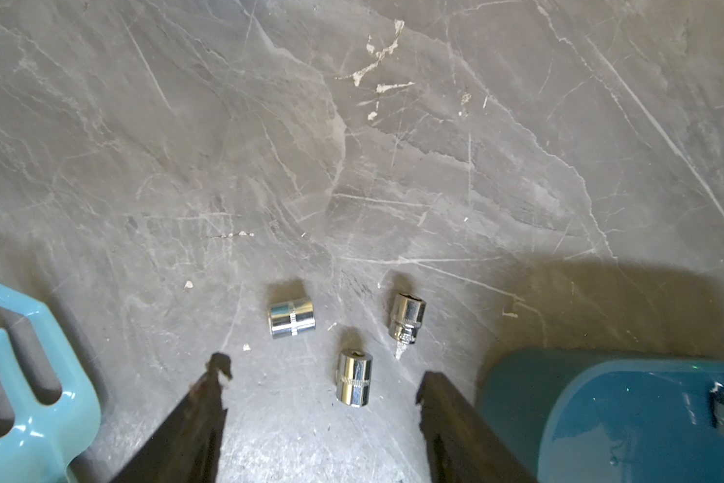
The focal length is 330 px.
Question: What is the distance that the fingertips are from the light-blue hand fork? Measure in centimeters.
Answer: 18.2

